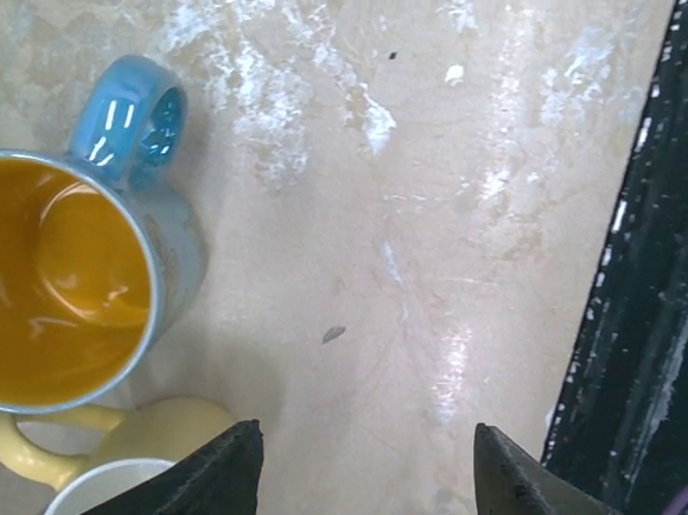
A vertical partition drawn in the image halfway between the pale yellow mug at x=158, y=432 and the blue mug at x=39, y=256 splits the picture in two. Which part holds the blue mug at x=39, y=256: right or left?

left

Would pulling the pale yellow mug at x=158, y=432 to the right bring it closer to the centre of the photo?

yes

Ranking the objects by how close they appear to the image's bottom edge, closest first, does the handle at x=126, y=138 rank above the blue mug at x=39, y=256?

no

